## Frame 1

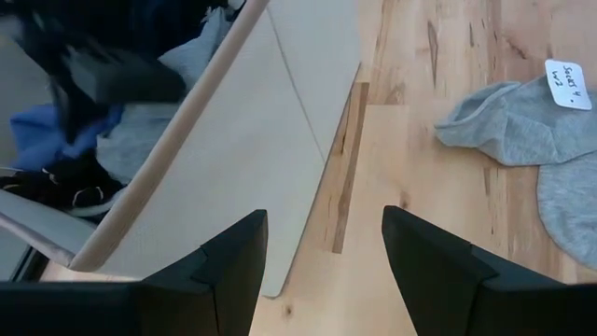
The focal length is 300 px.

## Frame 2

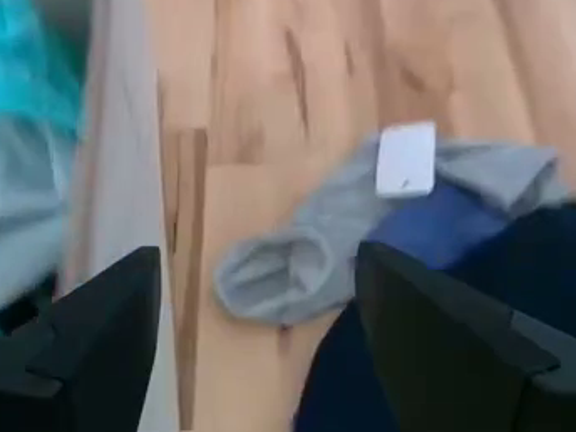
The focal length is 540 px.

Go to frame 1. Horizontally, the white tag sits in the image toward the right.
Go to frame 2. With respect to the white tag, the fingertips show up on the left side of the frame.
